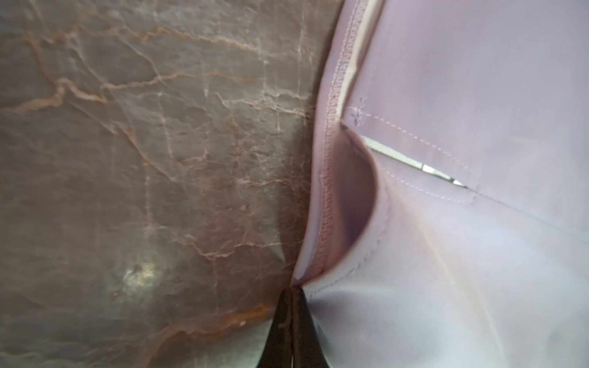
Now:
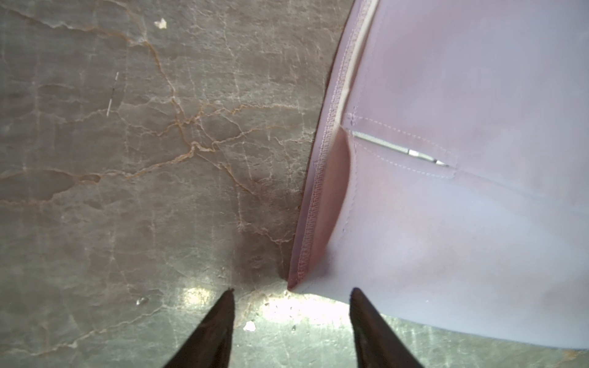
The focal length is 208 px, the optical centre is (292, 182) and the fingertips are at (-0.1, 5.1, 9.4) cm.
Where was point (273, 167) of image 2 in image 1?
[211, 141]
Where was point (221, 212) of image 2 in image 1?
[114, 206]
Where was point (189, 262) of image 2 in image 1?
[52, 282]
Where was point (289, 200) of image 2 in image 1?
[233, 195]
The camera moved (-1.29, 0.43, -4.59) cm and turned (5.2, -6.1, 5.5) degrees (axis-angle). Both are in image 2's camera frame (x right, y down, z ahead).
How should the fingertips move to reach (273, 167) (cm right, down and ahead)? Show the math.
Match in image 1: (211, 141)
Lens distortion: small
Without the rotation = (211, 141) rotated by (-5.2, 6.1, -5.5) degrees = (234, 168)
Parallax in x = 234 - 273 = -39 px
Pixels from centre = 234 - 292 = -58 px
Depth = (focal length * move right - pixels from centre * move ahead) / parallax = (208 * (-1.29) - (-58) * (-4.59)) / (-39) = (-268.32 - 266.22) / (-39) = -534.54 / (-39) = 13.7 cm
Right of the camera = (x - centre x) * depth / focal length = (273 - 292) * 13.7 / 208 = -1.3 cm
Down from the camera = (y - centre y) * depth / focal length = (167 - 182) * 13.7 / 208 = -1.0 cm
Offset = (right, down, depth) - fingertips = (-1.3, -1.0, 13.7) - (-0.1, 5.1, 9.4) = (-1.2, -6.1, 4.3) cm
Is that point where the fingertips would close? no
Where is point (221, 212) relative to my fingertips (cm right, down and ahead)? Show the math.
Match in image 1: (114, 206)
Lens distortion: small
Without the rotation = (114, 206) rotated by (-5.2, 6.1, -5.5) degrees = (150, 238)
Parallax in x = 150 - 221 = -71 px
Pixels from centre = 150 - 292 = -142 px
Depth = (focal length * move right - pixels from centre * move ahead) / parallax = (208 * (-1.29) - (-142) * (-4.59)) / (-71) = (-268.32 - 651.78) / (-71) = -920.1 / (-71) = 13.0 cm
Right of the camera = (x - centre x) * depth / focal length = (221 - 292) * 13.0 / 208 = -4.4 cm
Down from the camera = (y - centre y) * depth / focal length = (212 - 182) * 13.0 / 208 = 1.9 cm
Offset = (right, down, depth) - fingertips = (-4.4, 1.9, 13.0) - (-0.1, 5.1, 9.4) = (-4.3, -3.2, 3.6) cm
Is that point where the fingertips would close? no
